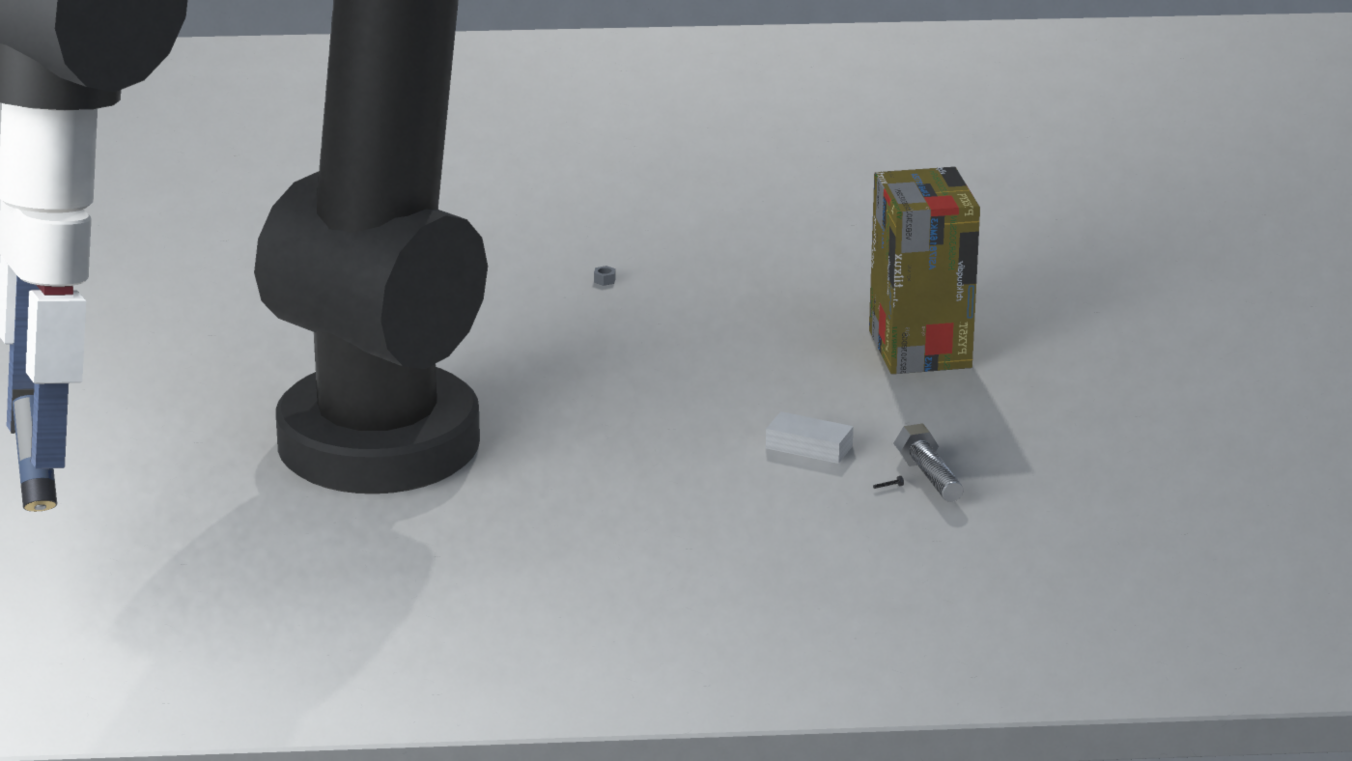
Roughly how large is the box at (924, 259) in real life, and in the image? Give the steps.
True size ≈ 14.8 cm
Edges: (921, 371), (927, 168)
Size in the image = √((927 − 921)² + (371 − 168)²) = 203 px
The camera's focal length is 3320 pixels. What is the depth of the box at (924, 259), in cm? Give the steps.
Distance from the camera = focal length × true size / size in the image = 3320 × 14.8 / 203 = 242.0 cm
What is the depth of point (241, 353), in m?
2.46
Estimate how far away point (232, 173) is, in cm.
274.9
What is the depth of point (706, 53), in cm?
298.5
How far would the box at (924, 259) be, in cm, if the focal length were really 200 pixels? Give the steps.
Distance from the camera = focal length × true size / size in the image = 200 × 14.8 / 203 = 14.6 cm
